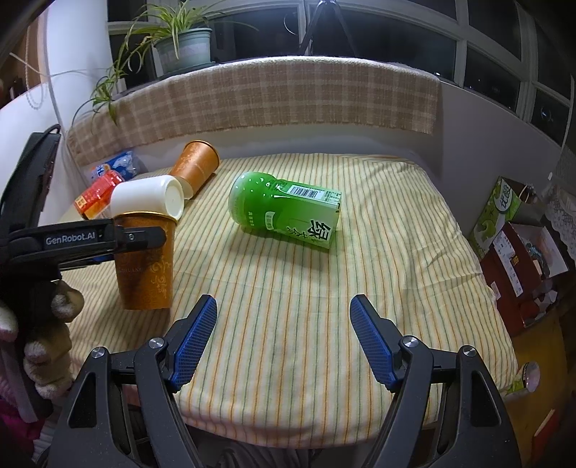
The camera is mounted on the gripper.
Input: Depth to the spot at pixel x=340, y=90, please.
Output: 0.318 m
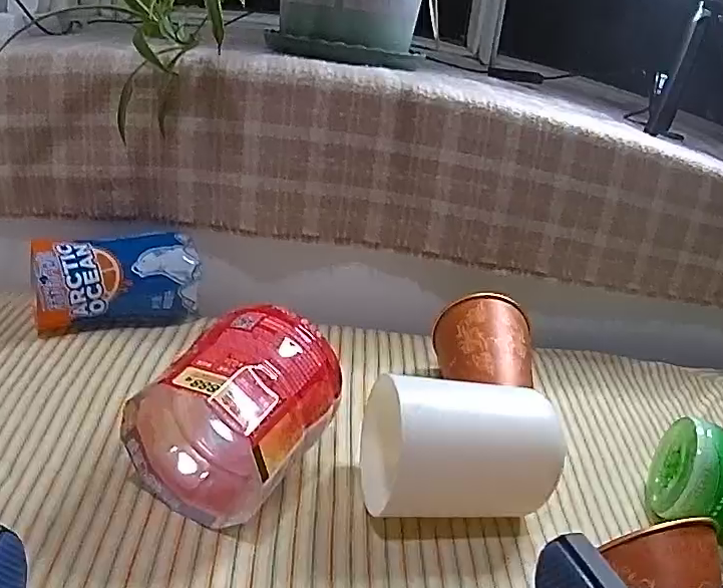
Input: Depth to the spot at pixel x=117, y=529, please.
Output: 0.264 m
